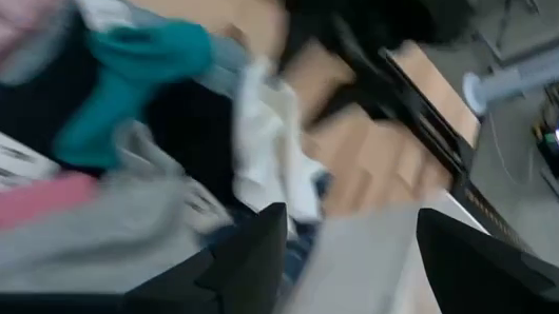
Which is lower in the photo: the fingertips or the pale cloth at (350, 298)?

The pale cloth at (350, 298).

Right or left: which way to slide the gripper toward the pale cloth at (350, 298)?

Right.

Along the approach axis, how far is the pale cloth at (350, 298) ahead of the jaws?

14.8 centimetres.

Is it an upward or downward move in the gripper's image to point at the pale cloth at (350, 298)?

Down.

